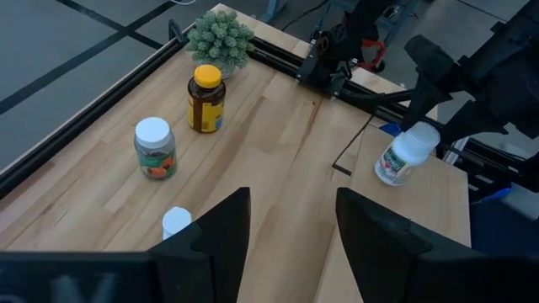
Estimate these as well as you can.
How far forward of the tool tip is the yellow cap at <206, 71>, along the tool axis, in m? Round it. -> Roughly 0.42 metres ahead of the tips.
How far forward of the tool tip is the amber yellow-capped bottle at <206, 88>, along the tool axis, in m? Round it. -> Roughly 0.41 metres ahead of the tips.
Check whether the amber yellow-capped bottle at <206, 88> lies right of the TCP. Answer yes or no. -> No.
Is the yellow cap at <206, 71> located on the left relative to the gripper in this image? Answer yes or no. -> Yes.
